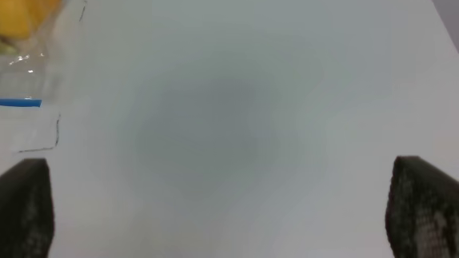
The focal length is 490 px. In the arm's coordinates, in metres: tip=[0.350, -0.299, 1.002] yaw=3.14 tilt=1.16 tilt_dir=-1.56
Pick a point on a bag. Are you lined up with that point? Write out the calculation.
Bag: pixel (19, 67)
Where the gripper would land, going straight down: below the picture
Error right in the picture: about -0.188 m
Error up in the picture: about 0.293 m
Picture right, in the arm's axes = (cos(yaw), sin(yaw)) = (cos(3.14), sin(3.14)) = (-1.000, 0.002)
Picture up, in the arm's axes = (-sin(yaw), cos(yaw)) = (-0.002, -1.000)
Move = error right * picture right + error up * picture up = -0.188 * (-1.000, 0.002) + 0.293 * (-0.002, -1.000) = (0.187, -0.293) m
New position = tip + move = (0.350, -0.299) + (0.187, -0.293) = (0.537, -0.592) m
Distance to move = sqrt(0.187^2 + (-0.293)^2) = 0.348 m
Lined up (within 0.02 m)? 0.348 >= 0.02, so no
